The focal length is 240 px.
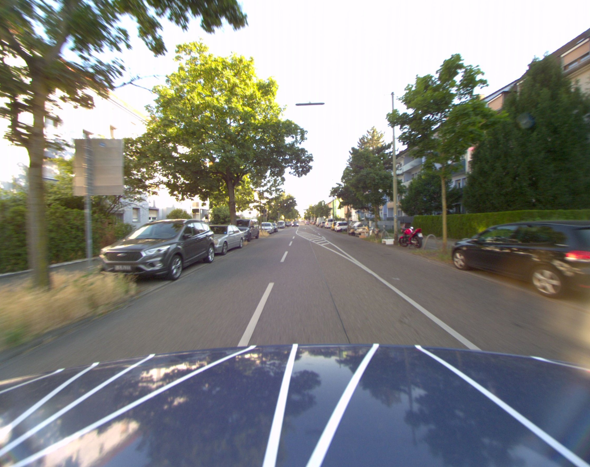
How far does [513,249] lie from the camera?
17.7ft

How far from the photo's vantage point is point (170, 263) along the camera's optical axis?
6.36m

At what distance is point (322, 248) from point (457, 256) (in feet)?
23.0

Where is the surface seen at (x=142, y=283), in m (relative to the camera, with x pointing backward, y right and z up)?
(-6.80, -4.32, -1.41)

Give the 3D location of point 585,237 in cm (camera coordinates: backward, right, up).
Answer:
(-432, 526, -7)

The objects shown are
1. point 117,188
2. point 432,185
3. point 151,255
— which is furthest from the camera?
point 432,185

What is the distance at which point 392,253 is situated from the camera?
11.7 m

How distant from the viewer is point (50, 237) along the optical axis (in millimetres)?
8736

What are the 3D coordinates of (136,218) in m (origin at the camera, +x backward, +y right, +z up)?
(-23.49, -15.67, 1.54)

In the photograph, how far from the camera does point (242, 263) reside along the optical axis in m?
9.78

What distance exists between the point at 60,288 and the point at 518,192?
18.2m

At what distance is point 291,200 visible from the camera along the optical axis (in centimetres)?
6144

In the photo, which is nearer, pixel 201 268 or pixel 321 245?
pixel 201 268

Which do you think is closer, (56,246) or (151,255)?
(151,255)

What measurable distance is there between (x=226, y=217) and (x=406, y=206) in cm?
2509

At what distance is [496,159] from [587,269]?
475 inches

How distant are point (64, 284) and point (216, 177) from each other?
42.3ft

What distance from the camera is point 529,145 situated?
11.8 meters

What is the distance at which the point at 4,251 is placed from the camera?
7.38 meters

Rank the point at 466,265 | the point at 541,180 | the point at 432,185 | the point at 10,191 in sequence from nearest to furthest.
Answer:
the point at 466,265 → the point at 541,180 → the point at 10,191 → the point at 432,185

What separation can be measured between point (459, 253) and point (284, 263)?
5855 millimetres

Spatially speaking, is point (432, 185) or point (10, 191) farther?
point (432, 185)

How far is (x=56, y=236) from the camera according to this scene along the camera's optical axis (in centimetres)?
896
